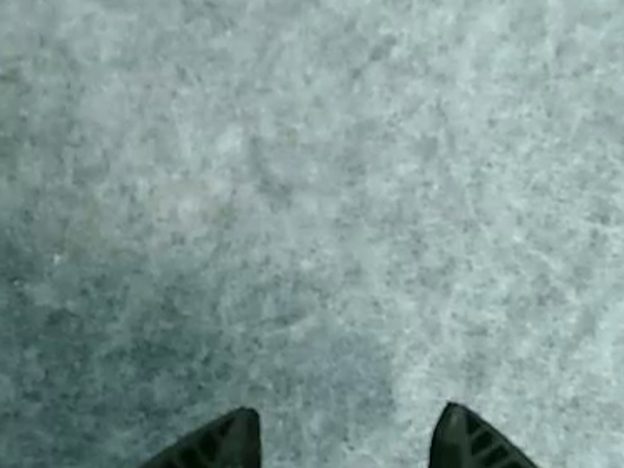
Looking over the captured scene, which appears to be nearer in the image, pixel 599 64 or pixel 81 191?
pixel 81 191

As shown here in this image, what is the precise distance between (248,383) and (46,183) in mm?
51

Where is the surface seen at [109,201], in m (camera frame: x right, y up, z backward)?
(-0.036, 0.006, -0.136)

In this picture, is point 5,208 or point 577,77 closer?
point 5,208

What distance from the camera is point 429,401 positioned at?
0.457 feet

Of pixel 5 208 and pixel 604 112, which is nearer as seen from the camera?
pixel 5 208

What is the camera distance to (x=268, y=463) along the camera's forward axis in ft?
0.44

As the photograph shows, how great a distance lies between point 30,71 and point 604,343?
0.391 ft

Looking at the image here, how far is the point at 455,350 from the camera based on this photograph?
0.14 meters

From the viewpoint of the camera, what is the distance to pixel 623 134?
0.15 metres

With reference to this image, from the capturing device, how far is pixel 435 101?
0.15 metres

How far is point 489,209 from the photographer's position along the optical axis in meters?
0.15

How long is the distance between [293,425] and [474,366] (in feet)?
0.12

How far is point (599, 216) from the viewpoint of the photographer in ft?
0.49

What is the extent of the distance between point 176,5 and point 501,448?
0.10m

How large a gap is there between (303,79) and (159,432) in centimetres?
7.0

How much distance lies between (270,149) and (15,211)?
0.152 feet

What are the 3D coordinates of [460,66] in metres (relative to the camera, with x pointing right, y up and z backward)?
(0.029, 0.033, -0.151)

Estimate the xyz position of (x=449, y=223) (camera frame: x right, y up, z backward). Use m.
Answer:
(0.026, 0.002, -0.146)

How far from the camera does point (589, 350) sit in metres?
0.15

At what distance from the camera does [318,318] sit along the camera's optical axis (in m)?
0.14
